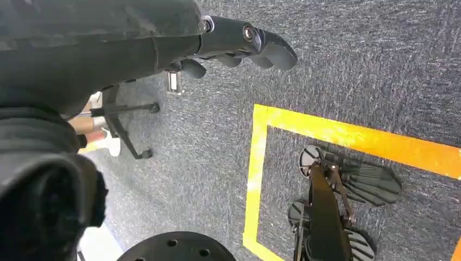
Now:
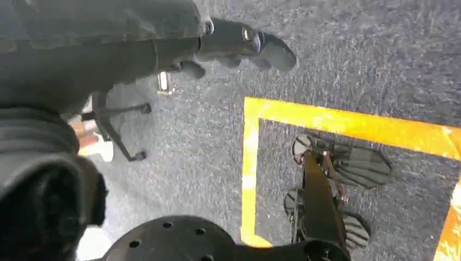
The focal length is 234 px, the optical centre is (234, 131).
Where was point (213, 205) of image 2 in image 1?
[216, 209]
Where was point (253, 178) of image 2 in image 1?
[258, 185]
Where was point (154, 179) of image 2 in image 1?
[159, 177]
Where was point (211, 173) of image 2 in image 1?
[216, 177]
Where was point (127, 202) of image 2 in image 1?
[131, 198]
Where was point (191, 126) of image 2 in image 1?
[199, 128]
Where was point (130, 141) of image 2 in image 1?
[137, 138]
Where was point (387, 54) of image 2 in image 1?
[404, 70]
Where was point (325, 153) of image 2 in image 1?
[333, 167]
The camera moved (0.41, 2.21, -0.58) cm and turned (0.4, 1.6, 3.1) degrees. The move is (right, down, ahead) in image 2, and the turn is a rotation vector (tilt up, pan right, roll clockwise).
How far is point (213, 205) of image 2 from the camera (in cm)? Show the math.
Same point in image 1: (216, 209)
Lens distortion: small
With the camera's turn undone = (216, 209) rotated by (-0.4, -1.6, -3.1) degrees = (214, 212)
Shift in y = 212 - 205 = 7 px, too small to triangulate
Estimated depth ~ 83.6 cm
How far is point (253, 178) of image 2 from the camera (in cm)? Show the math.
Same point in image 1: (258, 185)
Lens distortion: small
With the camera's turn undone = (258, 185) rotated by (-0.4, -1.6, -3.1) degrees = (254, 185)
Shift in y = 185 - 178 = 7 px, too small to triangulate
Estimated depth ~ 72.0 cm
